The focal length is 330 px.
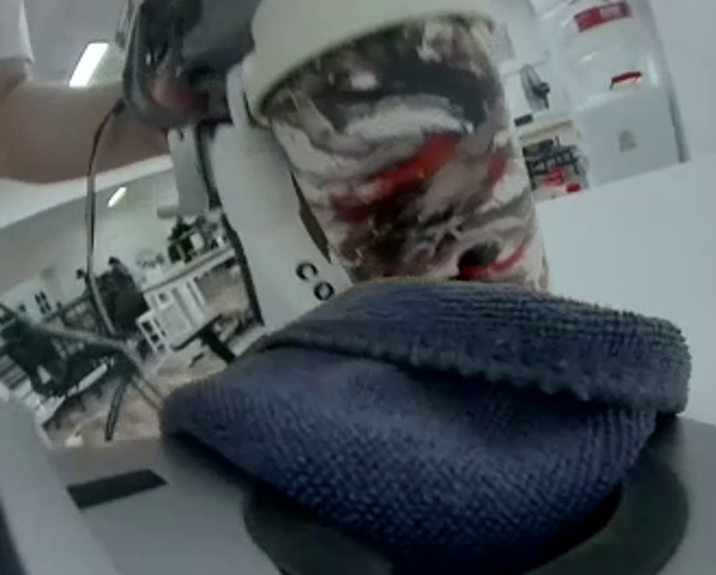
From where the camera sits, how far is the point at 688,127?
0.469 metres

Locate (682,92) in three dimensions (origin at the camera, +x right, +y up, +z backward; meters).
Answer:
(0.760, 0.463, -0.439)

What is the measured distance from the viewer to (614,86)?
1.996 ft

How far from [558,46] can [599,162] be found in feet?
1.334

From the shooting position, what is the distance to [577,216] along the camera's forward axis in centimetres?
28.9

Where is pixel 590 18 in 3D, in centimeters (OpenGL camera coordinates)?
(58.0, 73.4, -54.4)

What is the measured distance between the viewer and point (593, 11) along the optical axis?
1.742 ft

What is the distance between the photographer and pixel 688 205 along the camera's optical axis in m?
0.190

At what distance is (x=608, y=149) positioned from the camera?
2.193ft

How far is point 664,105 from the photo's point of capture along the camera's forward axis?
0.525 meters

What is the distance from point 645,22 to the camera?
46.1 cm

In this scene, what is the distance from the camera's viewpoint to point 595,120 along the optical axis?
65.4 centimetres

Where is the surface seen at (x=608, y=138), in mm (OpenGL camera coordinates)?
(667, 401, -655)
